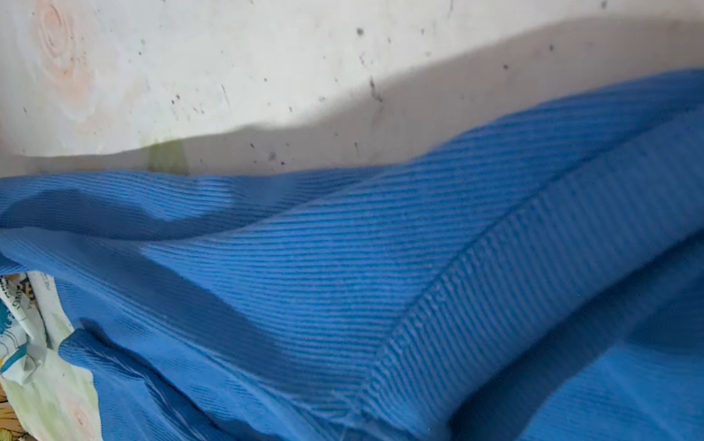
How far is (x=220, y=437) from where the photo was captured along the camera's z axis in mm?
241

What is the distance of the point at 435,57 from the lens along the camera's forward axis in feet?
0.38

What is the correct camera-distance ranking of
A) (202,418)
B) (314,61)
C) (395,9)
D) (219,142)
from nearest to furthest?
(395,9) → (314,61) → (219,142) → (202,418)

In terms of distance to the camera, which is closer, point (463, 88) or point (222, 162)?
point (463, 88)

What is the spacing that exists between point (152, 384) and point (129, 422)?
9.2cm

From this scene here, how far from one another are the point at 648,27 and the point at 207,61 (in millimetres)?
146

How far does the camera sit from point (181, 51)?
0.19 meters

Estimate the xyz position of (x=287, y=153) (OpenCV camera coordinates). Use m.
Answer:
(-0.021, -0.021, 0.164)

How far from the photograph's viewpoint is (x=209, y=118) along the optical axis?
18.8 centimetres

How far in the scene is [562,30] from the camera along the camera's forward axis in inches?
3.69

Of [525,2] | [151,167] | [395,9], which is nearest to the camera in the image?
[525,2]

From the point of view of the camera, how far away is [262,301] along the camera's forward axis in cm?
16.2

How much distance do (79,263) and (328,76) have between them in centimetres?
16.5

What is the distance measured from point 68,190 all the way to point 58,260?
0.116 feet

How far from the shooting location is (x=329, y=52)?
138 millimetres

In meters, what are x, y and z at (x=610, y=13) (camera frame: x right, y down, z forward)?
(0.053, -0.039, 0.087)

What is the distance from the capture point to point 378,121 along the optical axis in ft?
0.44

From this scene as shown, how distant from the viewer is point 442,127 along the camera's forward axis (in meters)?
0.12

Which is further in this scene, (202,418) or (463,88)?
(202,418)

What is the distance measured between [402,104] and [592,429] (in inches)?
3.65

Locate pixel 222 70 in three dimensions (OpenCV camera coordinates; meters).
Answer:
(-0.044, -0.050, 0.173)

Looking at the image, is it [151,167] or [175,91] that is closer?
[175,91]

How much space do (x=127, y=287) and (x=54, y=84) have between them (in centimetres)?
12.8
